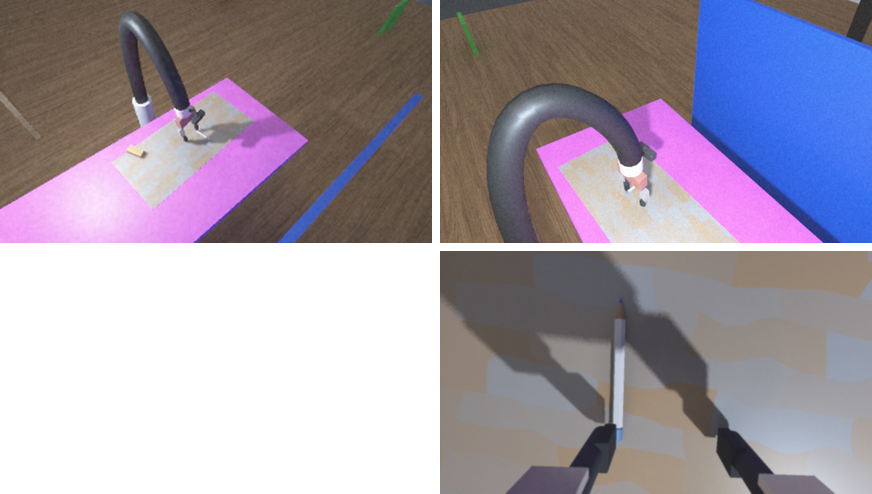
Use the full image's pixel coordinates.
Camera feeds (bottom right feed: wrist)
- Relative to the gripper's current aim, how far over and up or down is the pencil at (618, 370) (centimeters)? Round it. Count left and up as positive.
= 3, 4
- What's the depth of the pencil at (618, 370) in this frame (centimeters)? Round it.
= 16
